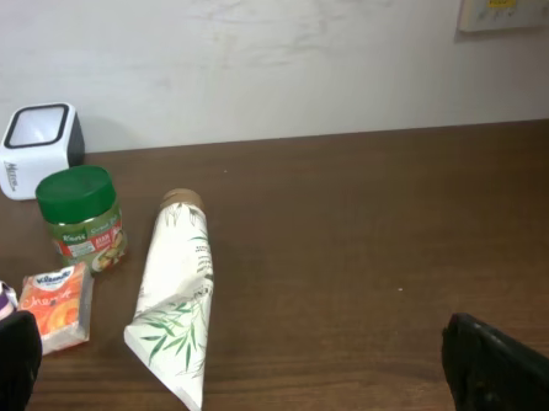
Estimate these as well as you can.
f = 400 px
- finger-to-orange box @ (58, 292) gap: 273 millimetres.
- the green-lidded jar @ (74, 193) left/right of gripper: Left.
